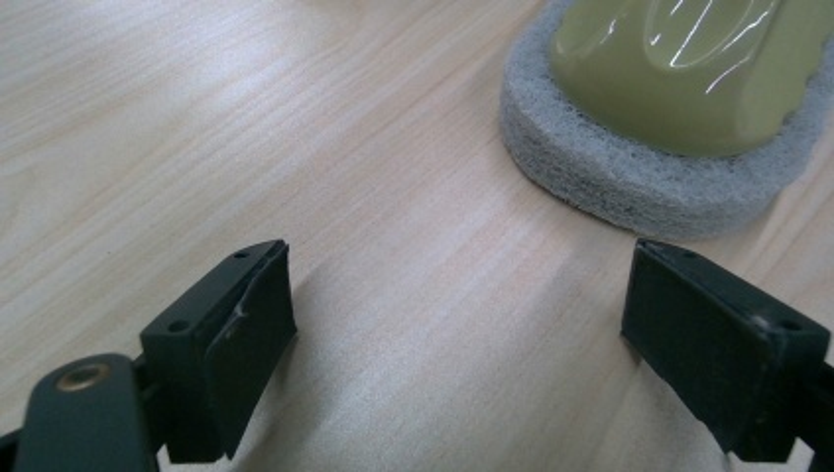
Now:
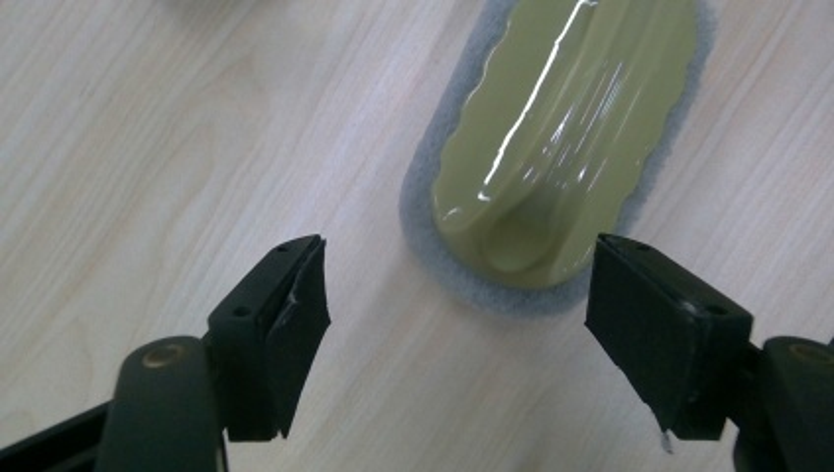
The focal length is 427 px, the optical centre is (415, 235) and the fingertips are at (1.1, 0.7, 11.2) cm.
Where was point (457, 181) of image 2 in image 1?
[590, 13]
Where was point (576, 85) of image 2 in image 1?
out of view
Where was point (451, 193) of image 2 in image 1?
[583, 26]
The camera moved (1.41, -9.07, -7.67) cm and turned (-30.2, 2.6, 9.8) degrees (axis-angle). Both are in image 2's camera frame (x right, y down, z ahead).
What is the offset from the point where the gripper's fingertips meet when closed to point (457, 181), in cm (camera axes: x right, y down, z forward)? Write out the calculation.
In image 1: (590, 13)
Lens distortion: small
With the camera's turn undone = (590, 13) rotated by (30.2, -2.6, -9.8) degrees = (584, -482)
Disparity in y = -482 - 181 = -663 px
Pixels from centre = -482 - 235 = -717 px
Depth = (focal length * move down - pixels from centre * move ahead) / disparity = (427 * (-9.07) - (-717) * (-7.67)) / (-663) = (-3872.89 - 5499.39) / (-663) = -9372.28 / (-663) = 14.1 cm
Right of the camera = (x - centre x) * depth / focal length = (457 - 415) * 14.1 / 427 = 1.4 cm
Down from the camera = (y - centre y) * depth / focal length = (181 - 235) * 14.1 / 427 = -1.8 cm
From the fingertips = (right, down, depth) - fingertips = (1.4, -1.8, 14.1) - (1.1, 0.7, 11.2) = (0.3, -2.5, 2.9) cm
Between the fingers? no
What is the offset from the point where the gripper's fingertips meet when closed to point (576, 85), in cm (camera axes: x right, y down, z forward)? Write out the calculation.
In image 1: out of view, so can't triangulate
Estimated depth ≈ 13.1 cm
Right of the camera = (x - centre x) * depth / focal length = (576 - 415) * 13.1 / 427 = 4.9 cm
Down from the camera = (y - centre y) * depth / focal length = (85 - 235) * 13.1 / 427 = -4.6 cm
From the fingertips = (right, down, depth) - fingertips = (4.9, -4.6, 13.1) - (1.1, 0.7, 11.2) = (3.8, -5.3, 1.9) cm
Between the fingers? no
